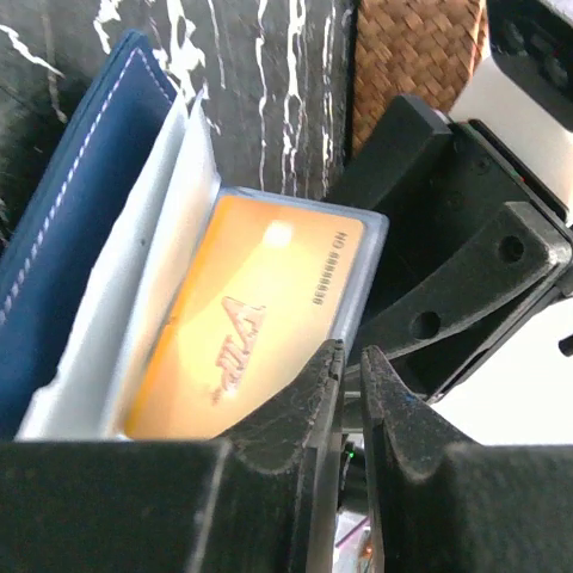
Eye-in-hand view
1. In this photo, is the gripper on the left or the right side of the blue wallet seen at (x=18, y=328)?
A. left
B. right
B. right
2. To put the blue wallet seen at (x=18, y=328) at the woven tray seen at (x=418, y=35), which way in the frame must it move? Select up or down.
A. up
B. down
A. up
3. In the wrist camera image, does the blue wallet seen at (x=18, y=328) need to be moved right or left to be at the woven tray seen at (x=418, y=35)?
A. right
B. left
A. right
